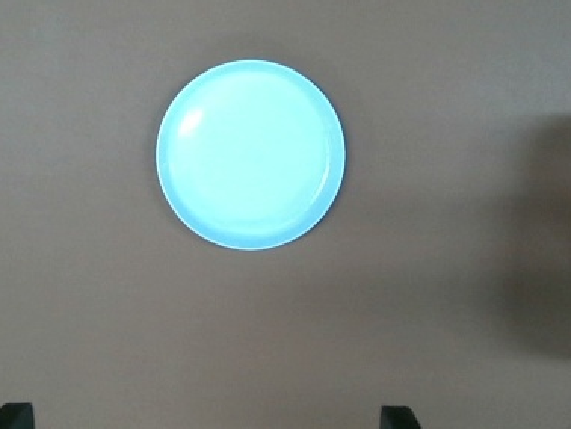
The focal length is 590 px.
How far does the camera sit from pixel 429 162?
1.999ft

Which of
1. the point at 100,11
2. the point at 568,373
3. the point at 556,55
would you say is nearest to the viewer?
the point at 100,11

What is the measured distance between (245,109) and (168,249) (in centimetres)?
16.4

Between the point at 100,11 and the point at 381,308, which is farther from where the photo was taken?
the point at 381,308

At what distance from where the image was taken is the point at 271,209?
596mm

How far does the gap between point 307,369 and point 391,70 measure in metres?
0.321

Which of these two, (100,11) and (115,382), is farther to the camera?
(115,382)

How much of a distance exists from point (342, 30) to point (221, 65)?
0.126 metres

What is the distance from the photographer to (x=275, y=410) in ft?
2.057

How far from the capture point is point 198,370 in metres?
0.616

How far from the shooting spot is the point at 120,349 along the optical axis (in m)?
0.608

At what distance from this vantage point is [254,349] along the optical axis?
61.8cm

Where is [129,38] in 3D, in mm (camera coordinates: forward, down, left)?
(573, -175, 156)

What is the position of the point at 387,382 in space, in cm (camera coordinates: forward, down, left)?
(63.3, 18.0, -10.8)

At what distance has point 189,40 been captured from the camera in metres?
0.578

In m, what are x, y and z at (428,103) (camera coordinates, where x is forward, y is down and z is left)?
(0.602, -0.112, -0.143)

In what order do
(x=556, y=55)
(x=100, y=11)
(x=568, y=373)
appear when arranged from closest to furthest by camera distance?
(x=100, y=11) → (x=556, y=55) → (x=568, y=373)

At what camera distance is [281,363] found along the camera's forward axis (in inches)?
24.48

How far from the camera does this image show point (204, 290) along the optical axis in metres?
0.607

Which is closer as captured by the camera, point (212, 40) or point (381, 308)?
point (212, 40)

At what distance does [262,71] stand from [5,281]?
342mm

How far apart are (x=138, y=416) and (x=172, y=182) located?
10.09 inches

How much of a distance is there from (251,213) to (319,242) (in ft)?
0.253
